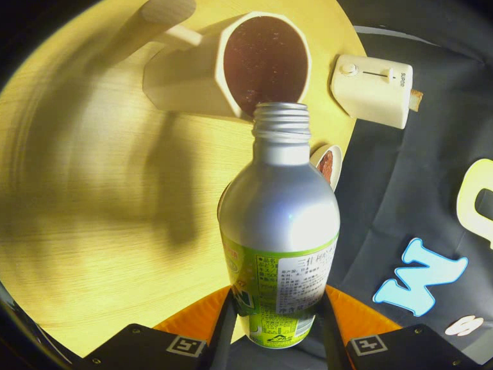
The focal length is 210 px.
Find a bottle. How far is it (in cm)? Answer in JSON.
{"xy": [279, 223], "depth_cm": 8.1}
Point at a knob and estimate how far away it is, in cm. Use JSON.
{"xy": [349, 69], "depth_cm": 32.1}
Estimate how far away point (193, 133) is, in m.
0.210
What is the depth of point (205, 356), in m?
0.062
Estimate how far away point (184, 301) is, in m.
0.292
